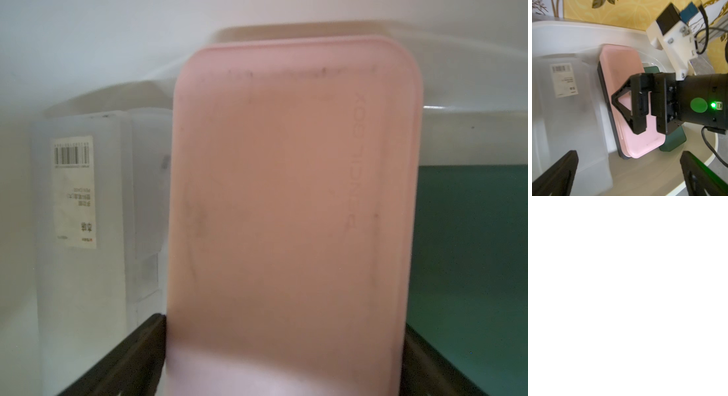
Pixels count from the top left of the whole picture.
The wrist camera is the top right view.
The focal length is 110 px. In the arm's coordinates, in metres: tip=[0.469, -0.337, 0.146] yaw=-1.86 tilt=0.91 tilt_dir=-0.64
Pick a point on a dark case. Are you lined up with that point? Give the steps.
Dark case: at (605, 94)
Going straight down, the gripper lands at: (604, 149)
Error right in the image ≈ 0.001 m
Error up in the image ≈ 0.095 m
Image right, in the arm's axes = (cos(yaw), sin(yaw)) = (cos(-1.86), sin(-1.86)) = (-0.285, -0.958)
Image up, in the arm's axes = (-sin(yaw), cos(yaw)) = (0.958, -0.285)
Move = error right × image right + error up × image up = 0.001 × (-0.285, -0.958) + 0.095 × (0.958, -0.285) = (0.091, -0.028) m
Target = tip + move = (0.469, -0.337) + (0.091, -0.028) = (0.560, -0.365) m
Distance to move = √(0.091² + (-0.028)²) = 0.095 m
Lined up (within 0.02 m)? 0.095 ≥ 0.02, so no
